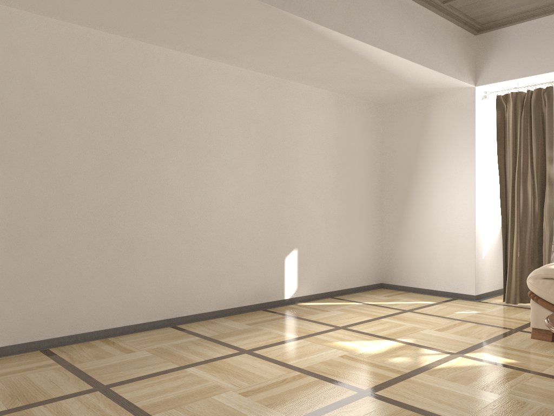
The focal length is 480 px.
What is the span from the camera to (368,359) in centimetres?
310

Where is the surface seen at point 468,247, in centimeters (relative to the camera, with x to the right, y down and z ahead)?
(208, 43, 520)

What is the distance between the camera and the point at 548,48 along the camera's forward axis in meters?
4.64

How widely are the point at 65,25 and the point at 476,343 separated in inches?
147

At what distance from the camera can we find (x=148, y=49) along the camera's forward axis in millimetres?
3867

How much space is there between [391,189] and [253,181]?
2109 mm

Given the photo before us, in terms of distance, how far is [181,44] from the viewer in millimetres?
3889

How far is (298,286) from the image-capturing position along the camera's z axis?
5023 millimetres

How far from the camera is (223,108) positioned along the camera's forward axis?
4368mm

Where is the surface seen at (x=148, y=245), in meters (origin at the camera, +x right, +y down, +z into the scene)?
(-1.03, 0.30, 3.86)

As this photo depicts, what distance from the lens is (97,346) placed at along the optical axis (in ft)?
11.0

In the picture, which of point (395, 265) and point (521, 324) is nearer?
point (521, 324)

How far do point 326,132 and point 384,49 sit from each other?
144cm

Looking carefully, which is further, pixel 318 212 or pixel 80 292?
pixel 318 212

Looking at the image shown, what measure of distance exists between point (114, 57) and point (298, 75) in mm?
1811

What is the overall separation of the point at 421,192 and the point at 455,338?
7.74 feet

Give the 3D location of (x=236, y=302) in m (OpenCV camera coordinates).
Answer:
(-0.38, 0.88, 4.46)

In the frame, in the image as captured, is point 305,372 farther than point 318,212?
No

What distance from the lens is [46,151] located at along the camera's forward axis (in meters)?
3.33

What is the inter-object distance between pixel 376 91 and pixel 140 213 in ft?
9.92

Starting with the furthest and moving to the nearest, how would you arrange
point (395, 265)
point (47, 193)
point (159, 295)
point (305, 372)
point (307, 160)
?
point (395, 265)
point (307, 160)
point (159, 295)
point (47, 193)
point (305, 372)

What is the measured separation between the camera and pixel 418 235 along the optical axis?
565cm

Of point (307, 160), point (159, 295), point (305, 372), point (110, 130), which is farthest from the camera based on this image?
point (307, 160)
